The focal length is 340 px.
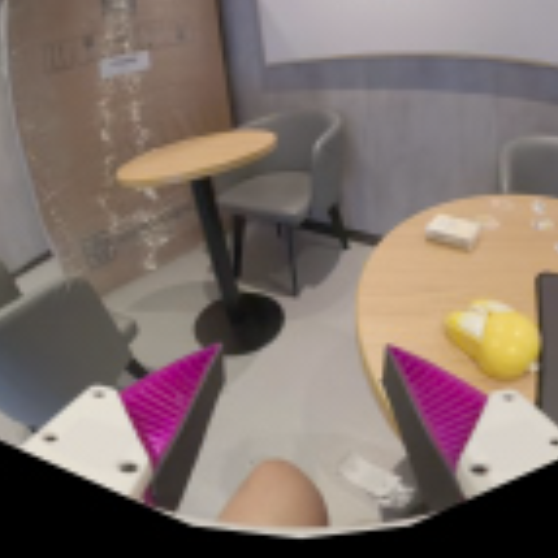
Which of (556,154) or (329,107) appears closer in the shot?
(556,154)

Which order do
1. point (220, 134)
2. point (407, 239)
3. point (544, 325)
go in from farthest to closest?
point (220, 134) → point (407, 239) → point (544, 325)

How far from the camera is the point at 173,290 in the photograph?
5.986 ft

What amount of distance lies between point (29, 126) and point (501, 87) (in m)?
2.059

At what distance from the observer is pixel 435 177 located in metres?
1.403

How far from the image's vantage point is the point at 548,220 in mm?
398

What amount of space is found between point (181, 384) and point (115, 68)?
1.750 meters

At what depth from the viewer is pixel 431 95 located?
3.916 feet

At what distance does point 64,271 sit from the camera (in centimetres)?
155.6

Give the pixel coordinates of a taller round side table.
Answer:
(200, 158)

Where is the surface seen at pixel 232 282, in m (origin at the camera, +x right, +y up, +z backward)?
(-0.189, -0.018, -1.378)

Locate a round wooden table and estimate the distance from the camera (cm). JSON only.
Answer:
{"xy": [450, 271], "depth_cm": 35.4}

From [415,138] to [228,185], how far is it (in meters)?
0.977

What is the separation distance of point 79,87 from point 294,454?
69.28 inches

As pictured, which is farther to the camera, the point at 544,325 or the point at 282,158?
the point at 282,158

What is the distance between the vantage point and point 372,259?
402 millimetres

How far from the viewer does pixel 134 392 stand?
0.369 ft

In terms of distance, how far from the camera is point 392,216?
65.68 inches

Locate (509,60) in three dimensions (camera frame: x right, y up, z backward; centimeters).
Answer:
(88.3, 80.4, -87.5)
